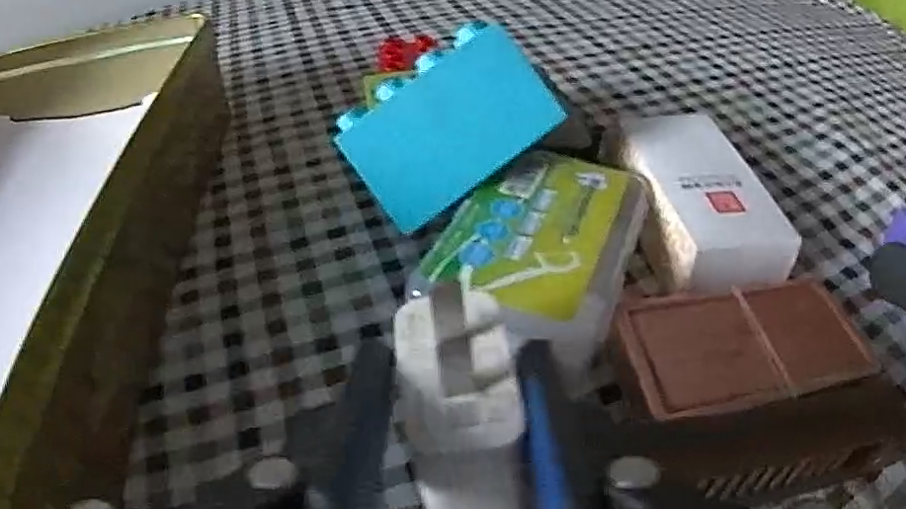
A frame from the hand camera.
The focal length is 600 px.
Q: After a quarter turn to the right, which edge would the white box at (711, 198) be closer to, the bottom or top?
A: Bottom.
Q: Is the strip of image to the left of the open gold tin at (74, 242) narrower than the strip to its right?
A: Yes.
